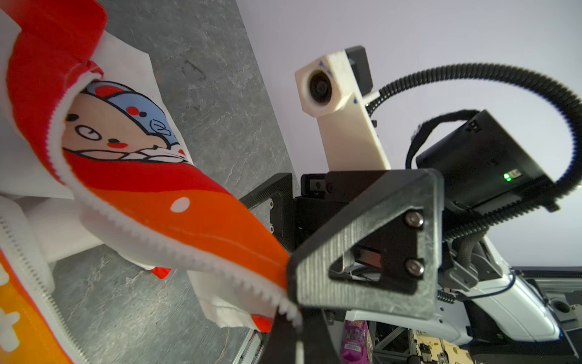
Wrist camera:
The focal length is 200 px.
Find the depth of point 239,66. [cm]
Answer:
46.5
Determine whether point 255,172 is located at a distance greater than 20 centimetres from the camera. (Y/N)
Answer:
Y
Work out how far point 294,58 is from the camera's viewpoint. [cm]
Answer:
54.9
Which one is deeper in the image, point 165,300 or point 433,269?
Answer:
point 165,300
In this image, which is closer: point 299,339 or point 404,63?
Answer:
point 299,339
